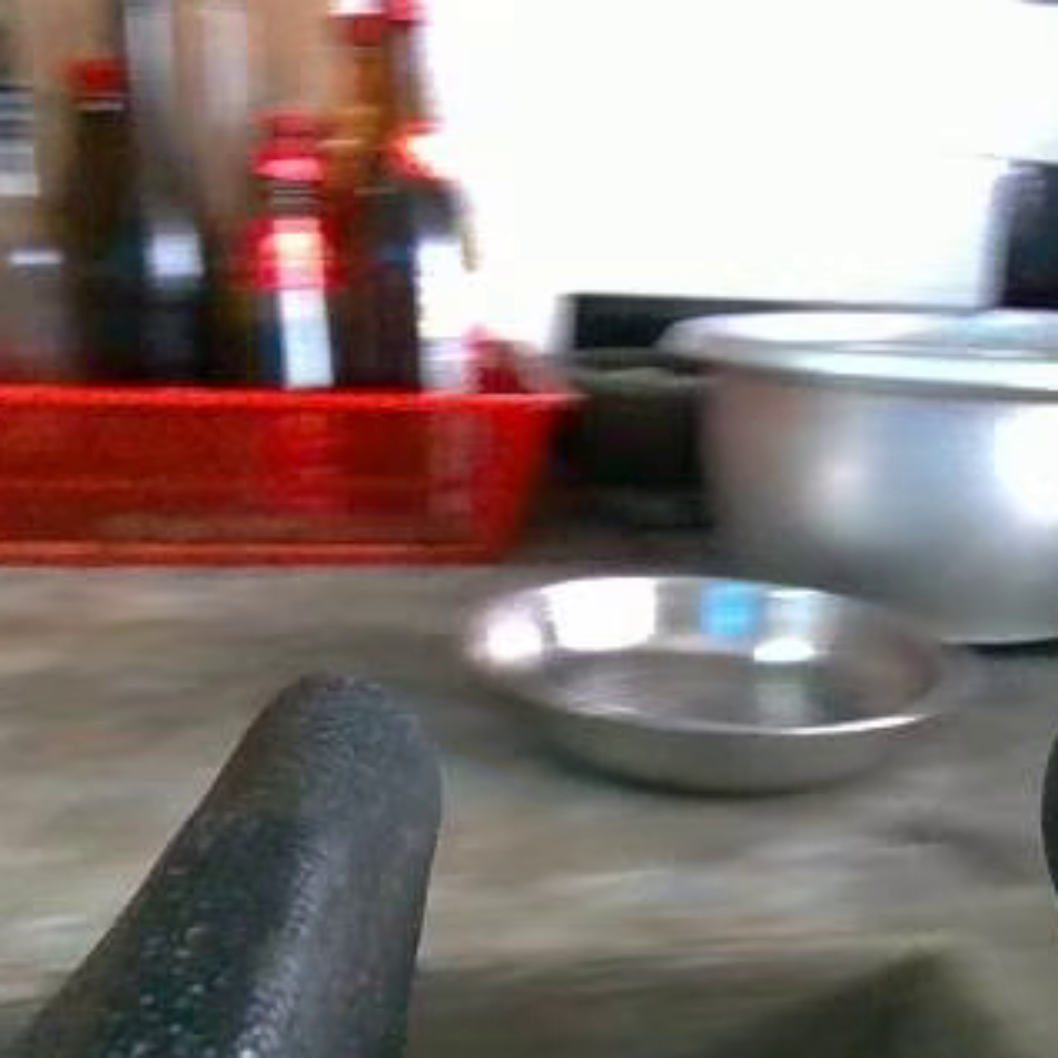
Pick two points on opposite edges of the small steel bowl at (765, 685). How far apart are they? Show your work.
Actual size ~ 14.9 cm
Edges: (495, 685), (956, 685)
Size in the image = 956 - 495 = 461 px
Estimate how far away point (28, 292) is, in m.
0.595
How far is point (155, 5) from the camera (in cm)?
59.6
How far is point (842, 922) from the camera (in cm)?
35.4
